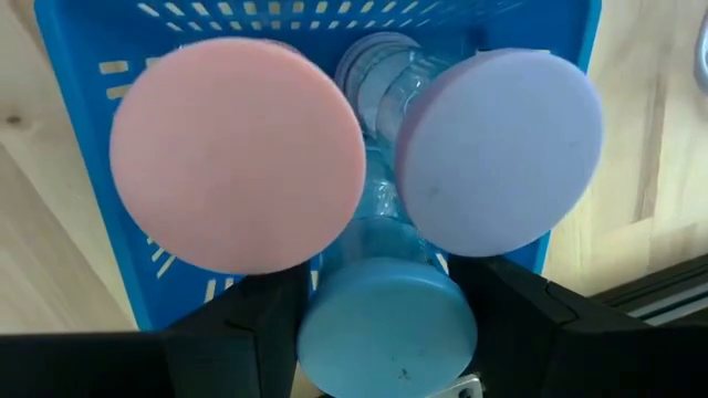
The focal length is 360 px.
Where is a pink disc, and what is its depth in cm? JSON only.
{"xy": [239, 155], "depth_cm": 6.0}
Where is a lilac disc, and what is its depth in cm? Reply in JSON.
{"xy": [499, 149], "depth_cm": 6.7}
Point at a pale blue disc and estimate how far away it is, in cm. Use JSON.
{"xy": [386, 325], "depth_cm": 7.7}
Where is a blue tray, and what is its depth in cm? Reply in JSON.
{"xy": [111, 44], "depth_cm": 9.7}
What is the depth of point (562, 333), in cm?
5.9
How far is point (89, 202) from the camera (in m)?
0.159
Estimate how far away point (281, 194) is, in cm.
6.4
